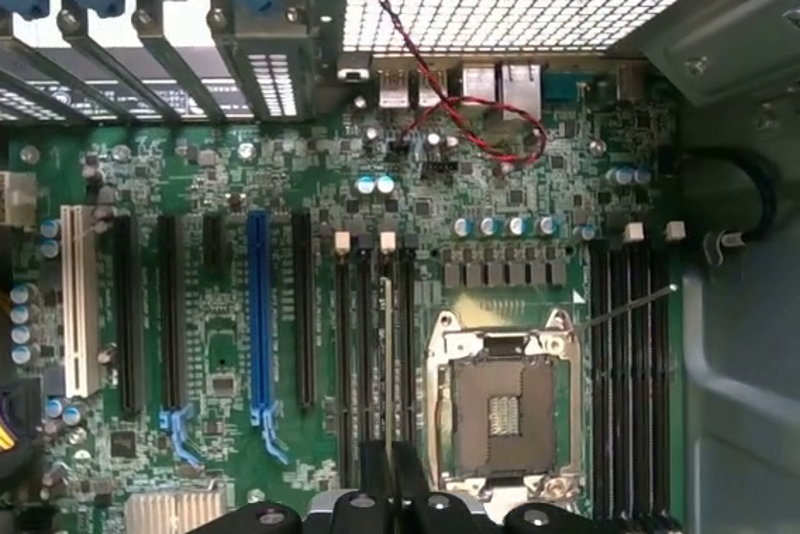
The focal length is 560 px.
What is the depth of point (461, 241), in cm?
26.9
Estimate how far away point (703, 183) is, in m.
0.256
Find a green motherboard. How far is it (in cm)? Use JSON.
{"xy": [357, 226], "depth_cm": 26.6}
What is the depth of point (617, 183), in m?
0.269
